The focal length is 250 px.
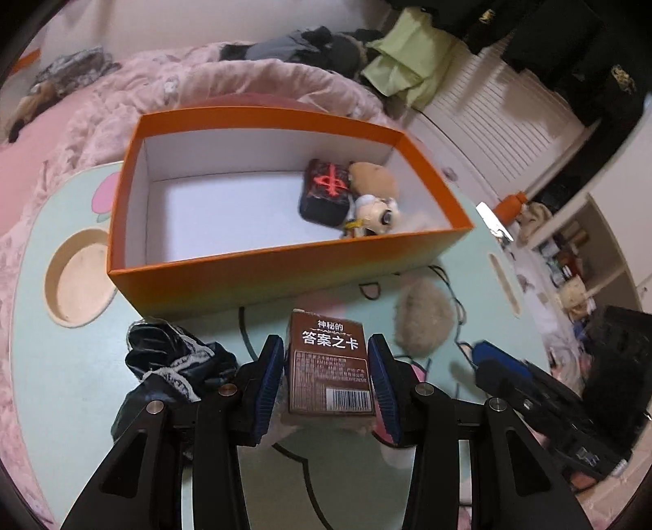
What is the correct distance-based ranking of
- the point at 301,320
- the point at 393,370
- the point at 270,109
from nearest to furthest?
the point at 393,370 → the point at 301,320 → the point at 270,109

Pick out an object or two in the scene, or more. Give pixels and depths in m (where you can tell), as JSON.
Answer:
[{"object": "orange box", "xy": [261, 269], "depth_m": 0.113}, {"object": "tan plush", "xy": [373, 177], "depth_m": 0.223}, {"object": "mint table", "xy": [53, 367]}, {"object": "dark lace-trimmed cloth", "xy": [171, 363]}, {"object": "brown card box", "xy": [328, 367], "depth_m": 0.107}, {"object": "red cross", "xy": [331, 180], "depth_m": 0.196}]

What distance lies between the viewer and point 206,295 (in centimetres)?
11.4

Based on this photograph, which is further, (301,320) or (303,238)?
(303,238)

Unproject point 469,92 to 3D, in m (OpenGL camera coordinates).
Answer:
(0.548, 0.674, -0.682)

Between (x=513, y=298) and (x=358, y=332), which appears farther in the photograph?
(x=513, y=298)

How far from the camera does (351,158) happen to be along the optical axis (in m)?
0.235

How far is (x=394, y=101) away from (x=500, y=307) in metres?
1.036

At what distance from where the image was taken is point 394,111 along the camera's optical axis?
955mm

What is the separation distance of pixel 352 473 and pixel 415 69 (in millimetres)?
1148

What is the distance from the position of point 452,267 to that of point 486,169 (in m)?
0.746

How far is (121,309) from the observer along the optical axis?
118mm

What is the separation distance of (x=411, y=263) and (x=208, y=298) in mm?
158

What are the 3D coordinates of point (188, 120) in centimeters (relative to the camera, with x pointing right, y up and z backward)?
(-9.6, 10.4, -13.7)

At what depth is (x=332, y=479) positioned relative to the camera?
0.363ft

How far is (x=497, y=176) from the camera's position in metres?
0.701

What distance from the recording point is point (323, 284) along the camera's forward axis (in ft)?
0.546

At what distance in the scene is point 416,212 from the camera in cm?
23.2
